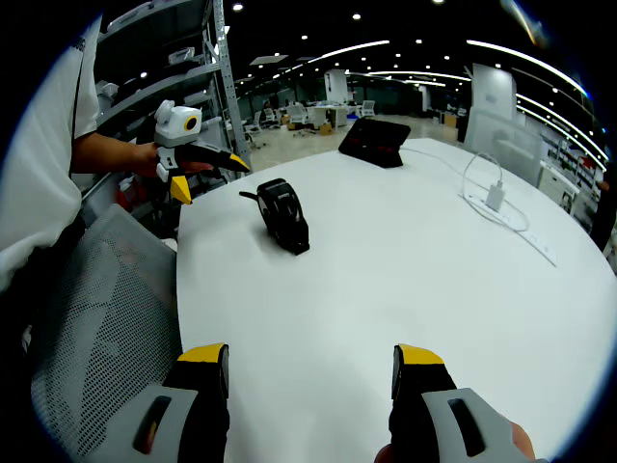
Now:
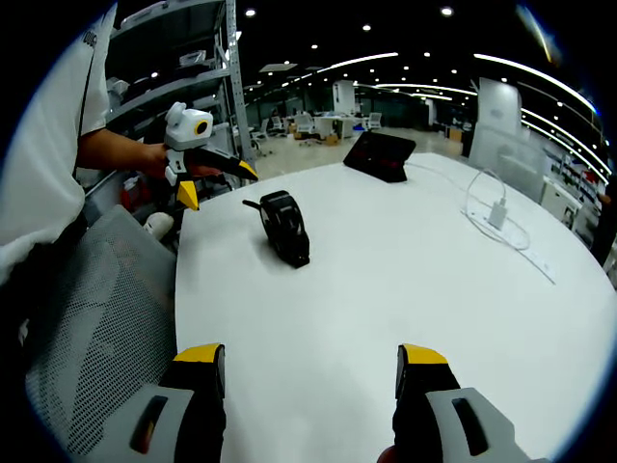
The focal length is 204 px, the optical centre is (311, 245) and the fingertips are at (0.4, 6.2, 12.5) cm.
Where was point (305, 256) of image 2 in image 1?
[305, 242]
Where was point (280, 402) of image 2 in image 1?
[286, 395]
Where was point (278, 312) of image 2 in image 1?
[279, 300]
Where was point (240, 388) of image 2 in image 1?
[246, 382]
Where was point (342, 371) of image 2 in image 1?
[345, 365]
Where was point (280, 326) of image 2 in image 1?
[282, 315]
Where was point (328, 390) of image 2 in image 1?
[332, 382]
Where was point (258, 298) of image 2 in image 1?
[259, 287]
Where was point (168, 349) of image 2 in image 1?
[172, 345]
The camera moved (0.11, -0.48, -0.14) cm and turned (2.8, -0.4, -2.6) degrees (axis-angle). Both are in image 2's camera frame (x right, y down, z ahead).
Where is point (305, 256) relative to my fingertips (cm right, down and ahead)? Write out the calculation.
Match in image 1: (305, 242)
Lens distortion: small
With the camera's turn undone = (305, 242) rotated by (-2.8, 0.4, 2.6) degrees = (306, 252)
Parallax in y = 252 - 256 = -4 px, too small to triangulate
Estimated depth ~ 27.9 cm
Right of the camera = (x - centre x) * depth / focal length = (305 - 311) * 27.9 / 204 = -0.8 cm
Down from the camera = (y - centre y) * depth / focal length = (256 - 245) * 27.9 / 204 = 1.5 cm
From the fingertips = (right, down, depth) - fingertips = (-0.8, 1.5, 27.9) - (0.4, 6.2, 12.5) = (-1.2, -4.7, 15.4) cm
Would the fingertips close on that exact spot? no
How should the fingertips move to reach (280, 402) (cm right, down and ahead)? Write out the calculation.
Match in image 1: (286, 395)
Lens distortion: too large to triangulate
Estimated depth ~ 14.2 cm
Right of the camera ~ -2.8 cm
Down from the camera ~ 14.1 cm
From the fingertips = (right, down, depth) - fingertips = (-2.8, 14.1, 14.2) - (0.4, 6.2, 12.5) = (-3.2, 7.9, 1.7) cm
Would the fingertips close on that exact spot? no
